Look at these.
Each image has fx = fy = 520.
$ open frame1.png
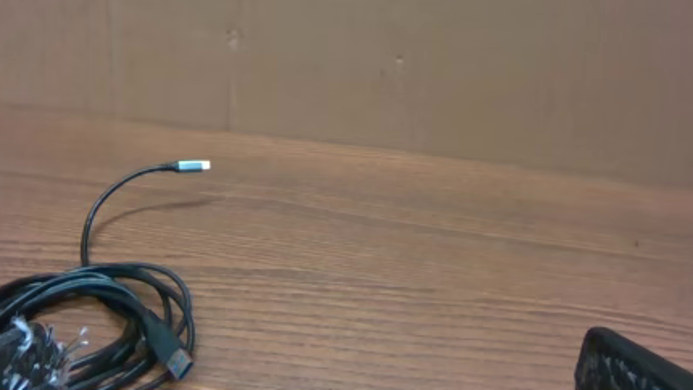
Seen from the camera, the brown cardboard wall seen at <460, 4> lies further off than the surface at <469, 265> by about 11.0 cm.
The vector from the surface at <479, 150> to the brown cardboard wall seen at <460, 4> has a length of 17.5 cm.
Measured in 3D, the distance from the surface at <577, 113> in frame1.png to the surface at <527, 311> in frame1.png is 30.0 cm.
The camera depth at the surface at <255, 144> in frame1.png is 61.6 cm.
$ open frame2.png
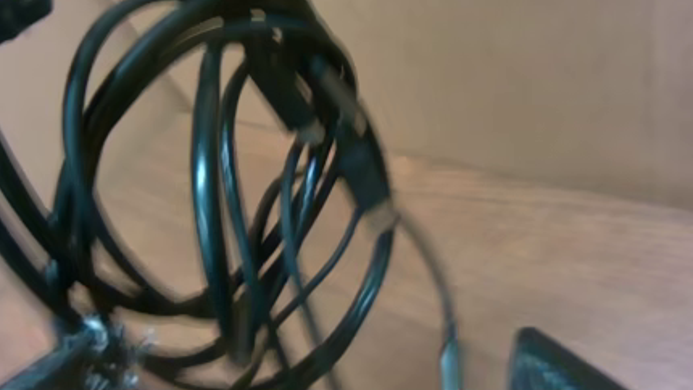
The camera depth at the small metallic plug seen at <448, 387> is 39.6 cm.
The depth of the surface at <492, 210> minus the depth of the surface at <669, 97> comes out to 13.9 cm.
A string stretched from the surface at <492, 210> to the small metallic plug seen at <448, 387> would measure 16.4 cm.
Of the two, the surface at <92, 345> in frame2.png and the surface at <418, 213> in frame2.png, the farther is the surface at <418, 213> in frame2.png.
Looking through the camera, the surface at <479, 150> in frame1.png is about 63.5 cm away.
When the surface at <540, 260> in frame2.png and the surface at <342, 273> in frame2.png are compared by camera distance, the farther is the surface at <342, 273> in frame2.png.
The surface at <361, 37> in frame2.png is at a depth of 46.3 cm.
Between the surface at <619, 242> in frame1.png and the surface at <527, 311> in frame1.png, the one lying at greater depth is the surface at <619, 242> in frame1.png.
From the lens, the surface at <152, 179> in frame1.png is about 51.8 cm away.
